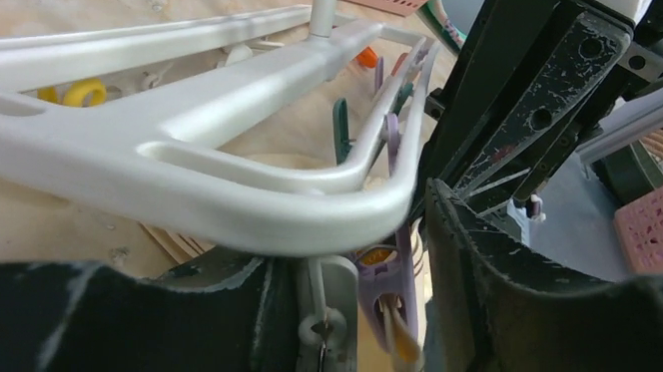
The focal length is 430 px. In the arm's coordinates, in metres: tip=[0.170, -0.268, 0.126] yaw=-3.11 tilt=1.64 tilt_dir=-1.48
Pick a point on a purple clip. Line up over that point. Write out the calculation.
Purple clip: at (380, 63)
Where the gripper would land: (223, 301)
Error right in the image ≈ 0.094 m
Error up in the image ≈ 0.271 m
Image right, in the arm's axes = (cos(yaw), sin(yaw)) = (cos(-3.11), sin(-3.11)) = (-1.000, -0.032)
Image up, in the arm's axes = (-sin(yaw), cos(yaw)) = (0.032, -1.000)
Move = error right × image right + error up × image up = 0.094 × (-1.000, -0.032) + 0.271 × (0.032, -1.000) = (-0.085, -0.274) m
New position = tip + move = (0.170, -0.268) + (-0.085, -0.274) = (0.085, -0.542) m
Distance to move = √((-0.085)² + (-0.274)²) = 0.287 m
Lined up before the move (within 0.02 m)? 0.287 ≥ 0.02, so no
